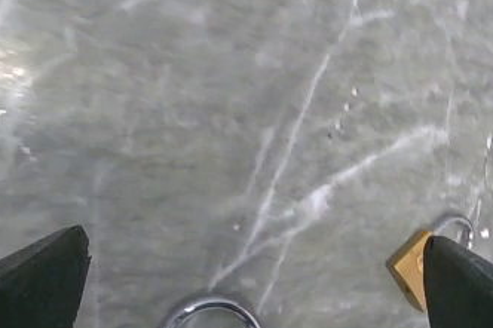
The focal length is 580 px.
**Question:** The smaller brass padlock seen at (410, 266) on the left side of the tool? Answer in JSON.
**Answer:** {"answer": false}

**Question:** Tell me the along-axis distance from the gripper's tips to the smaller brass padlock seen at (410, 266). I need it in millimeters. Answer in JSON.
**Answer:** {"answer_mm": 85}

